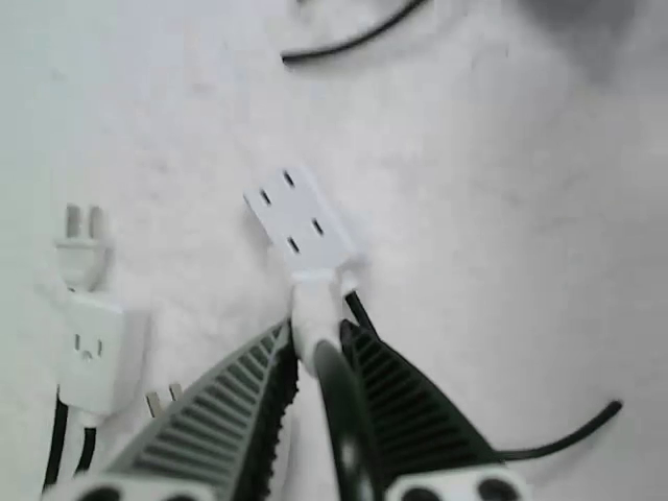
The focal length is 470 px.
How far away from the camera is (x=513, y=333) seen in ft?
0.58

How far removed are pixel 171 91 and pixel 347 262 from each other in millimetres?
117

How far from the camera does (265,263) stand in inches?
8.08

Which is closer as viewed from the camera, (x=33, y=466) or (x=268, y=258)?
(x=268, y=258)

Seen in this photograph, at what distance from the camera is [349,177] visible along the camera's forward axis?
0.20 metres

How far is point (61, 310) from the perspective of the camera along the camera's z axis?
23.5 cm

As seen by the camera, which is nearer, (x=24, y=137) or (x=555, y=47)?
(x=555, y=47)

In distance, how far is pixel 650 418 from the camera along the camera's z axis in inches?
6.39

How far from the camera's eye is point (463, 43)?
18.3 centimetres

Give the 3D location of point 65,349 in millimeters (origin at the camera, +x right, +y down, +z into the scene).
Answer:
(-122, 44, 214)

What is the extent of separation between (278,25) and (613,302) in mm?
172

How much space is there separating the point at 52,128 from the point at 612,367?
0.27 m

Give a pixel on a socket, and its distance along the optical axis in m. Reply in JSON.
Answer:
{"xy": [297, 217], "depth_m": 0.188}

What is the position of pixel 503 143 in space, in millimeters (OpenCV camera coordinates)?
(64, -41, 178)

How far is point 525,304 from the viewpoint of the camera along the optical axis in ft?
0.57

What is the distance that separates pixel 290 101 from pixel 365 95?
1.30 inches

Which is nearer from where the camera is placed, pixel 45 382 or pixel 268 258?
pixel 268 258

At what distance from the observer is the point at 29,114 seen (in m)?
0.24
